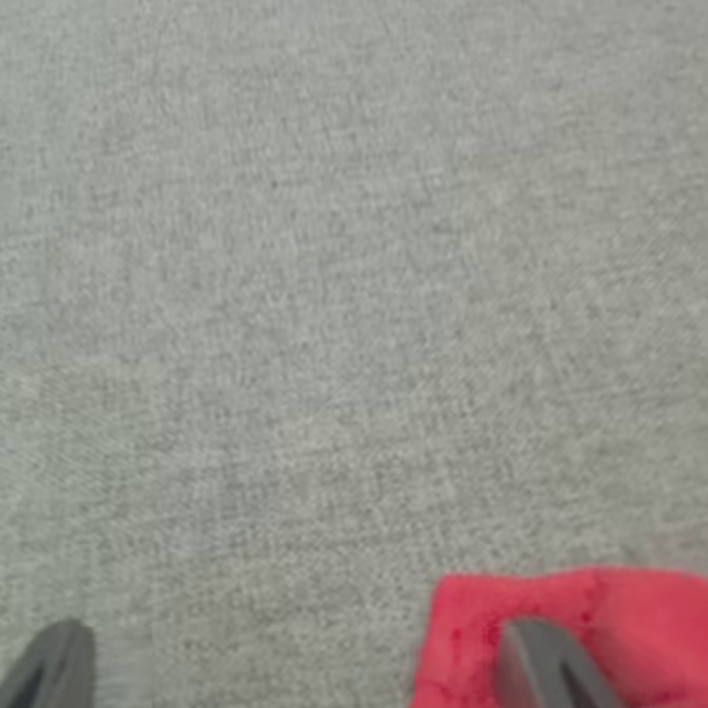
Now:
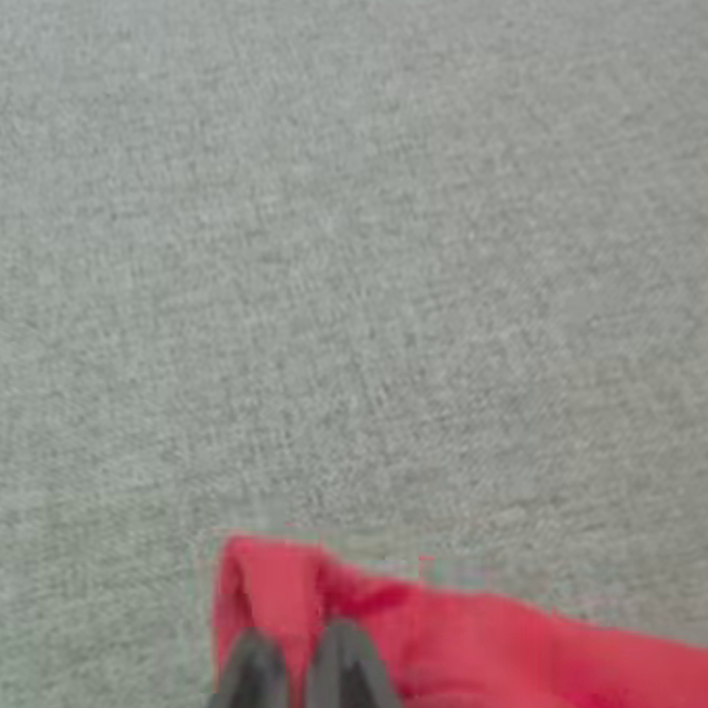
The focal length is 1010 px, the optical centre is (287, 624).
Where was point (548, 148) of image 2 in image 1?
out of view
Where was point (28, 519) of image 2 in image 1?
[202, 478]
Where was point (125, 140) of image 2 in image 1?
[282, 111]
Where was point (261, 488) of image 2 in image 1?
[447, 455]
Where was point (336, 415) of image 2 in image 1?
[522, 384]
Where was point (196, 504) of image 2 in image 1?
[379, 470]
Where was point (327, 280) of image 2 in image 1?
[503, 251]
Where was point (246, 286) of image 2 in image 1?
[418, 255]
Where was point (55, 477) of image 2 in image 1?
[228, 438]
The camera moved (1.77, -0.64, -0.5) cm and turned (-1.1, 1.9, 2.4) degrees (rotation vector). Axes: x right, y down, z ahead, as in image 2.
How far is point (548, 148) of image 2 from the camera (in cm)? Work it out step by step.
In image 1: out of view, so can't triangulate
Depth ≈ 15.9 cm
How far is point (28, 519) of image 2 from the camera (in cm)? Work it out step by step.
In image 1: (202, 478)
Lens distortion: small
With the camera's turn undone = (202, 478) rotated by (1.1, -1.9, -2.4) degrees = (161, 462)
Disparity in x = 161 - 28 = 133 px
Pixels from centre = 161 - 287 = -126 px
Depth = (focal length * move right - pixels from centre * move ahead) / disparity = (1010 * 1.77 - (-126) * (-0.5)) / 133 = (1787.7 - 63) / 133 = 1724.7 / 133 = 13.0 cm
